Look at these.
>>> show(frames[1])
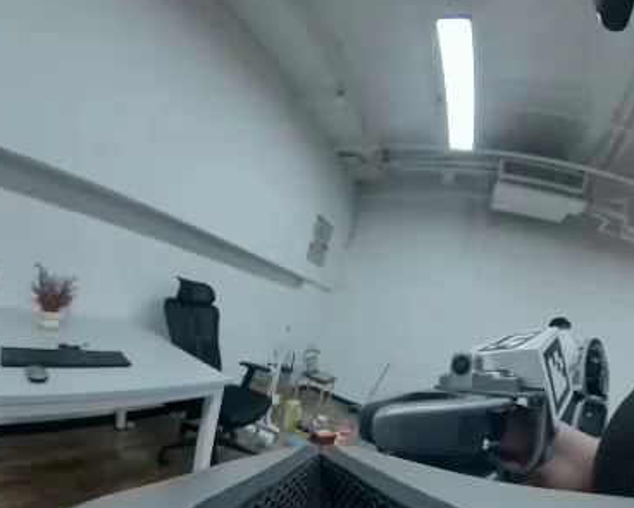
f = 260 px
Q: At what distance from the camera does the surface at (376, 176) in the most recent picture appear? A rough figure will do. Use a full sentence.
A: The surface at (376, 176) in the most recent picture sits about 12ft away.
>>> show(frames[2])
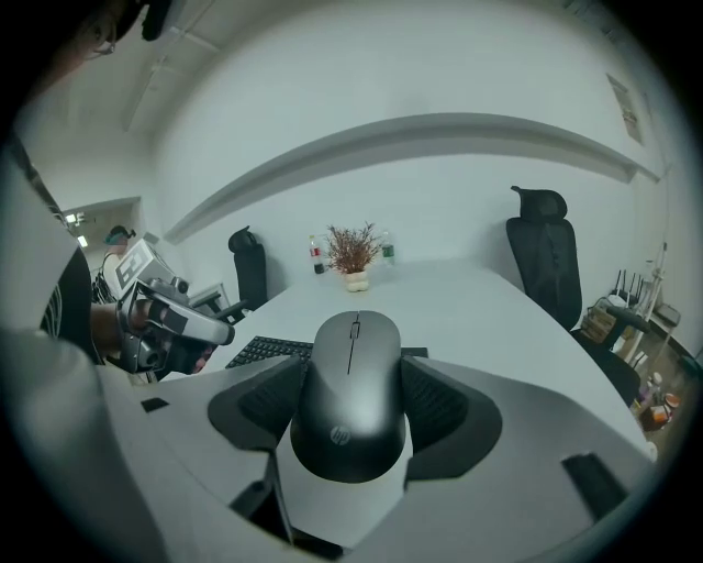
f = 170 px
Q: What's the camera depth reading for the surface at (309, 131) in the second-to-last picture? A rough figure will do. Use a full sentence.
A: The surface at (309, 131) in the second-to-last picture sits about 9ft away.
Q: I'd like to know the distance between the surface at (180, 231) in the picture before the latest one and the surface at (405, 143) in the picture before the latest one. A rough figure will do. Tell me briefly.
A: ~8ft
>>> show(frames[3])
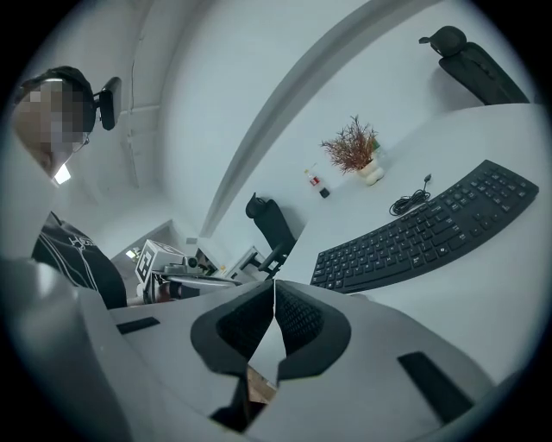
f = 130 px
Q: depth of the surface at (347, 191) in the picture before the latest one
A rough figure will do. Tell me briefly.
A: Somewhere near 3ft.
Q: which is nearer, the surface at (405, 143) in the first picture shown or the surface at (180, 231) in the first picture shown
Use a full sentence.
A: I'd say the surface at (180, 231) in the first picture shown.
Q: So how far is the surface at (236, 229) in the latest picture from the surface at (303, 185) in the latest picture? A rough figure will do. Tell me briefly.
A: I'd say 4ft.
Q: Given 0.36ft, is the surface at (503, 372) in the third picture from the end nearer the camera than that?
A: no
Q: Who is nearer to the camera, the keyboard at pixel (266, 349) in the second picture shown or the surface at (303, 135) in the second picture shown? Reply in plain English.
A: Going with the keyboard at pixel (266, 349) in the second picture shown.
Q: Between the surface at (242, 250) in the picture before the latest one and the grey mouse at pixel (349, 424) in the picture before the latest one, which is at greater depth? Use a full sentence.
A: I'd go with the surface at (242, 250) in the picture before the latest one.
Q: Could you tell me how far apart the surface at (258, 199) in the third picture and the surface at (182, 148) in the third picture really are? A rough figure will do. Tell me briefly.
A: About 4ft, straight-line.
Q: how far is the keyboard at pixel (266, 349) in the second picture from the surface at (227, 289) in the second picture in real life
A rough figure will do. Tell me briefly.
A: It comes to 5ft.
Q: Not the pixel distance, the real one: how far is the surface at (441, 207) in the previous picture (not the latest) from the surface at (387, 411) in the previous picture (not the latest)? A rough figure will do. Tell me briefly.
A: 3ft or so.
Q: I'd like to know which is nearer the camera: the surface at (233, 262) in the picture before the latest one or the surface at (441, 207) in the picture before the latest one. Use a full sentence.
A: The surface at (441, 207) in the picture before the latest one is closer to the camera.
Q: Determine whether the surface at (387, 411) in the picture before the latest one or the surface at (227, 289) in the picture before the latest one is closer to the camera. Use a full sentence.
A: It's the surface at (387, 411) in the picture before the latest one.
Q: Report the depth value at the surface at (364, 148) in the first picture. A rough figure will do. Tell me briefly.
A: I'd estimate 10ft.
